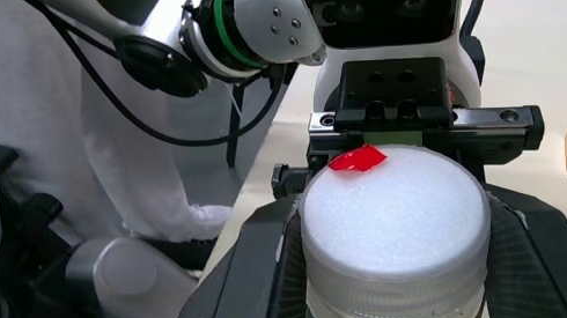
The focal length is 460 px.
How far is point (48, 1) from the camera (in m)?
0.29
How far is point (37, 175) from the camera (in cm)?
81.6
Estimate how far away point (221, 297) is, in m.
0.07
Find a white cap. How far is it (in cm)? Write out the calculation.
Pixel: (395, 231)
Edges: (304, 253), (486, 253)
Apparent span = 486 − 304 = 182 px
Actual span ≈ 3.3 cm
Depth = focal length × actual span / apparent span = 460 × 3.3 / 182 = 8.3 cm
